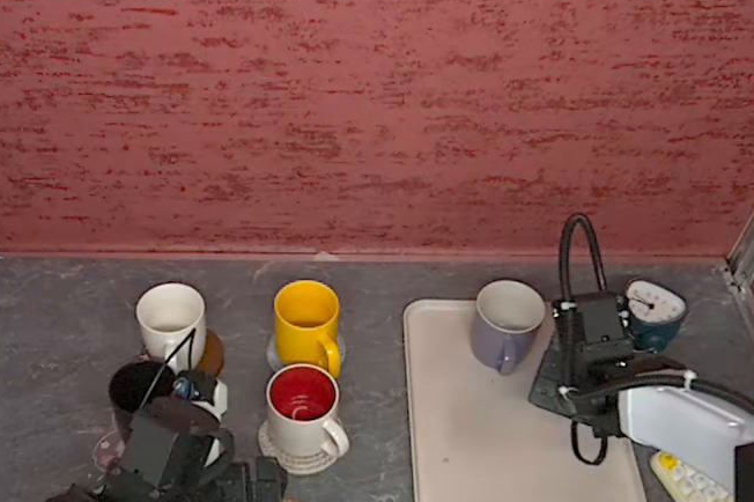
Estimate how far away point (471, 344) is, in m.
1.13
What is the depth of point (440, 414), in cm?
106.8
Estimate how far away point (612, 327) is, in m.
0.81
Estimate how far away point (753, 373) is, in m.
1.13
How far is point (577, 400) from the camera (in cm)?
77.2
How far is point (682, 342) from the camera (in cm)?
113.7
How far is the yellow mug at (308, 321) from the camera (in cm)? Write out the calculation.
Endpoints: (308, 275), (308, 367)
True span ≈ 11.8 cm
Apparent span = 367 - 275 = 92 px
Focal length ≈ 840 px
Depth = focal length · true span / apparent span = 840 · 11.8 / 92 = 107.7 cm
